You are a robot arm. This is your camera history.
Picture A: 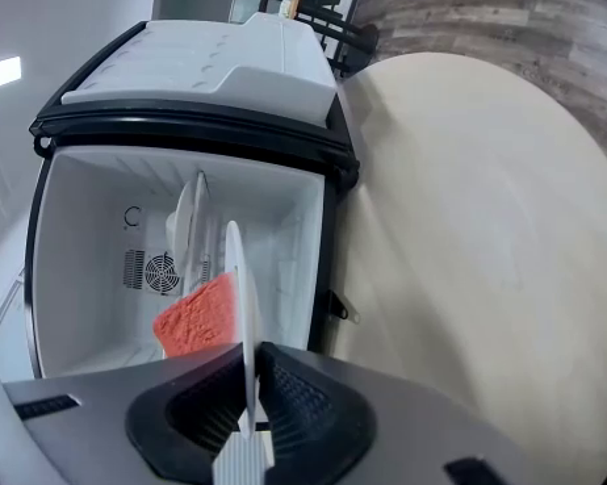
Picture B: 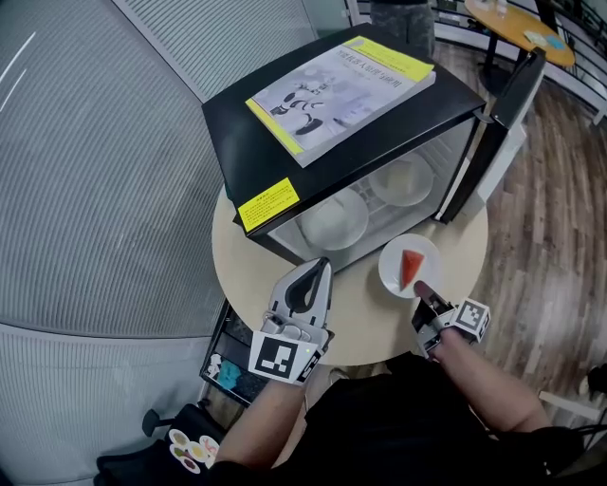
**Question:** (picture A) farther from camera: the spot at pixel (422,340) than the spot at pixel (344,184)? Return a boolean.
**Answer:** false

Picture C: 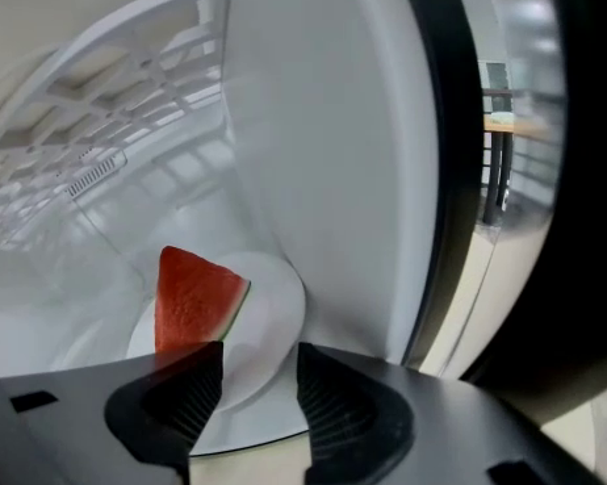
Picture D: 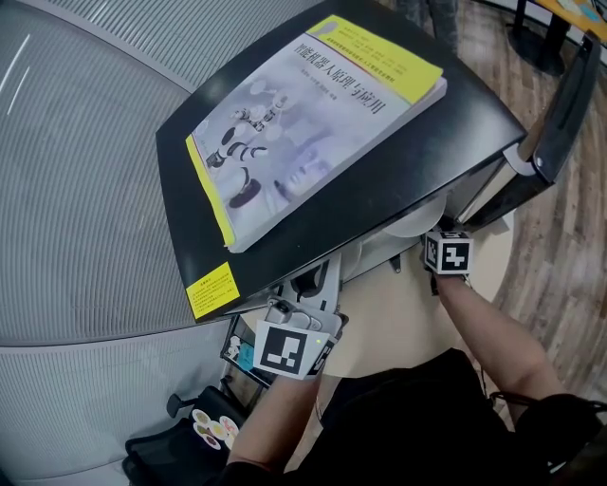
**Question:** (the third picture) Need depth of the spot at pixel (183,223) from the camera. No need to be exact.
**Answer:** 21 cm

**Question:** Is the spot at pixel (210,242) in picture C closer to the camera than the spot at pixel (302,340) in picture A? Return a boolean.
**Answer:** true

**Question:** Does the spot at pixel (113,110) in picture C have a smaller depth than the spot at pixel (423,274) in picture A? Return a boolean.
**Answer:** true

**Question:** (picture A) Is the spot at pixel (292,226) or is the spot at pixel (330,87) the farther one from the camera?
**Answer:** the spot at pixel (292,226)

